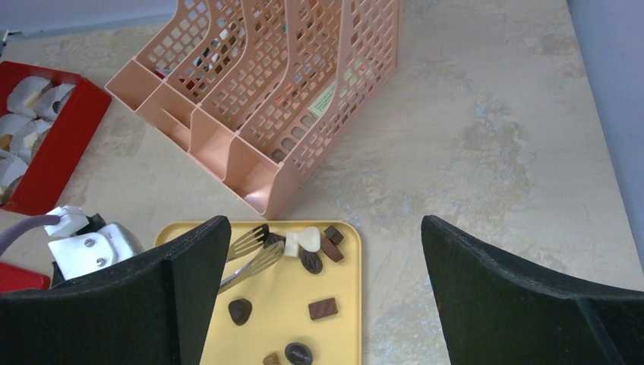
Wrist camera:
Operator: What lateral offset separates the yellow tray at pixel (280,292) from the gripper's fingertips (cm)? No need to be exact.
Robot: Left: 6 centimetres
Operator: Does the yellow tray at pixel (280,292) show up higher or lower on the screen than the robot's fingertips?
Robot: Lower
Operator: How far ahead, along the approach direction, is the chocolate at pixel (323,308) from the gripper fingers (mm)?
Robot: 59 millimetres
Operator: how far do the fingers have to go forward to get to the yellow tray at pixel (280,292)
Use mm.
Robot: 85 millimetres
